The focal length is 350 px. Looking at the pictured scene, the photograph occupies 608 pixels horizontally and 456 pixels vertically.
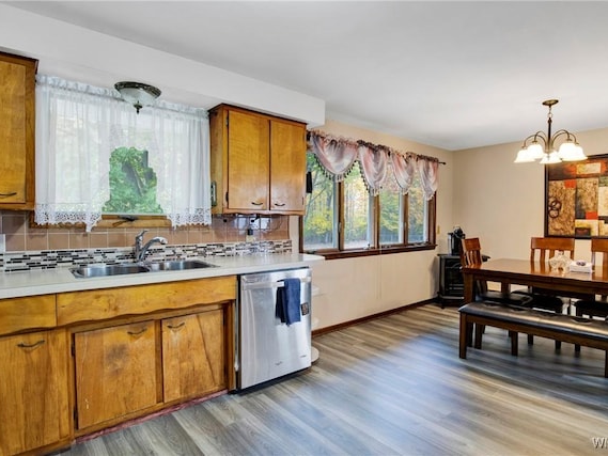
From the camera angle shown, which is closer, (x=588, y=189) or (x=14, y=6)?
(x=14, y=6)

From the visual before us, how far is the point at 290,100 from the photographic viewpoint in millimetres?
3044

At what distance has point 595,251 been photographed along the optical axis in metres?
3.31

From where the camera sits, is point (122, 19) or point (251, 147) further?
point (251, 147)

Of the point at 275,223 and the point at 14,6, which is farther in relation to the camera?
the point at 275,223

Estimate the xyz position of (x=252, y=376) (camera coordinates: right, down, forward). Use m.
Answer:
(-0.37, 1.09, 2.56)

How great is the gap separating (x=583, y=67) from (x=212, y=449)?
141 inches

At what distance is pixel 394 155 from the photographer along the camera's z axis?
4.40 m

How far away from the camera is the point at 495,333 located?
378 cm

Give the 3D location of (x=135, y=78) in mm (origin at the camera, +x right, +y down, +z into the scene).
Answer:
(-1089, -968, 2278)

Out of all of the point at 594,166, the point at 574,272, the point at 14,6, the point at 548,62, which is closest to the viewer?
the point at 14,6

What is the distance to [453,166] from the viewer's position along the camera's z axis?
18.1 ft

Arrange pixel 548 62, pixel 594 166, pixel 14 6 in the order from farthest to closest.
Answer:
pixel 594 166, pixel 548 62, pixel 14 6

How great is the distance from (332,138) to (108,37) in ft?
7.00

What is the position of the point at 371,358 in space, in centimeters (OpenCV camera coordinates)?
(61, 118, 314)

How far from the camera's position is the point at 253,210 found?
294 cm

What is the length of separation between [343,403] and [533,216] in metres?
3.86

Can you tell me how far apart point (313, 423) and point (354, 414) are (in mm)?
279

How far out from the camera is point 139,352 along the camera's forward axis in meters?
2.18

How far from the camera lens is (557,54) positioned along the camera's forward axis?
7.60ft

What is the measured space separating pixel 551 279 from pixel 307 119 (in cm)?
248

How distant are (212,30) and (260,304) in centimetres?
183

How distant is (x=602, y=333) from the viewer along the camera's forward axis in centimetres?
236
